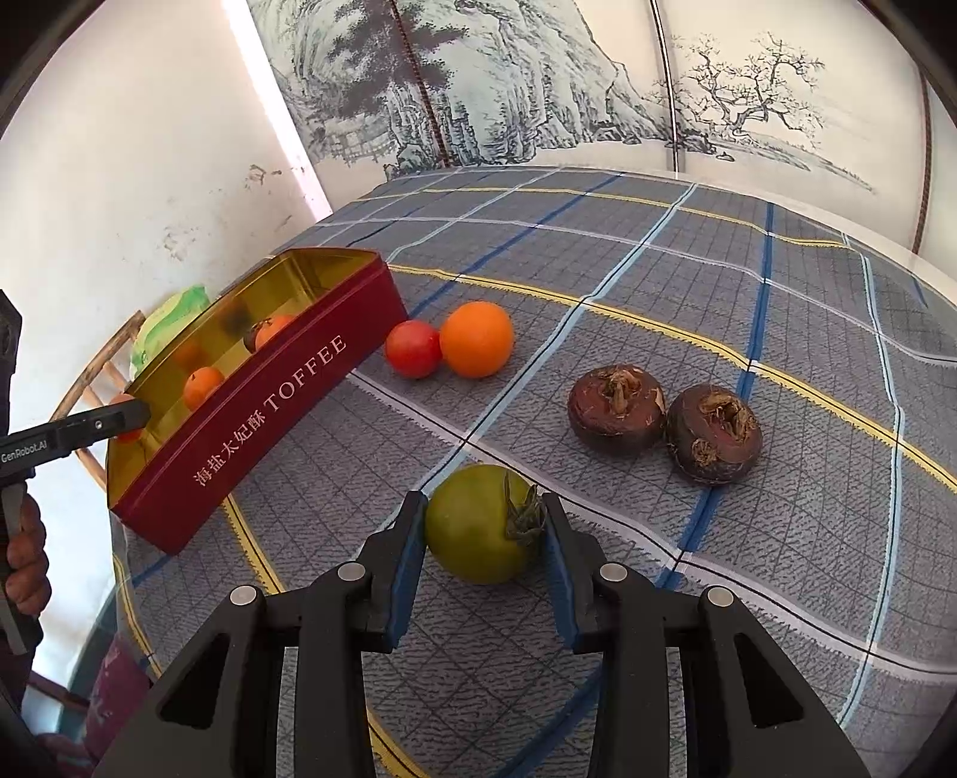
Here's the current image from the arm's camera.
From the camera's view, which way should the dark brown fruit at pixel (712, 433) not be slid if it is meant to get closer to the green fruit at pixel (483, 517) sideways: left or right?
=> right
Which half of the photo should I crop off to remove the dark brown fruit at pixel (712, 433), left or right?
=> right
